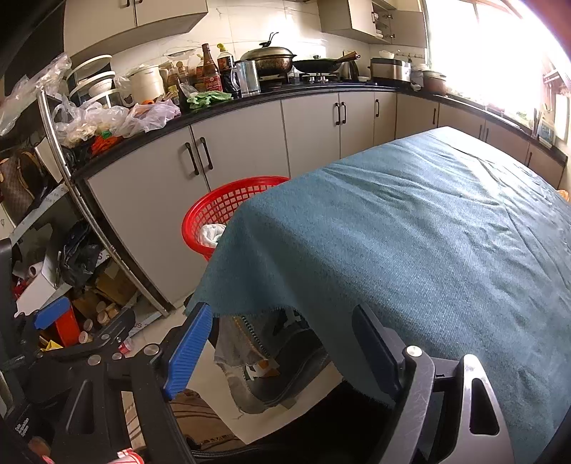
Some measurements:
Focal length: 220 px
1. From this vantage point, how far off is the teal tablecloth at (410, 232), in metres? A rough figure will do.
0.16
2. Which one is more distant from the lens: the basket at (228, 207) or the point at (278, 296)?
basket at (228, 207)
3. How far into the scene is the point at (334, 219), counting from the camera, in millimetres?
177
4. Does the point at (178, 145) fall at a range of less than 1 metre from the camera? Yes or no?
Yes.
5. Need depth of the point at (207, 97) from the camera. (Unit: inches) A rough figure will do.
26
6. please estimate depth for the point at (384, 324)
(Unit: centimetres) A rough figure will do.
11
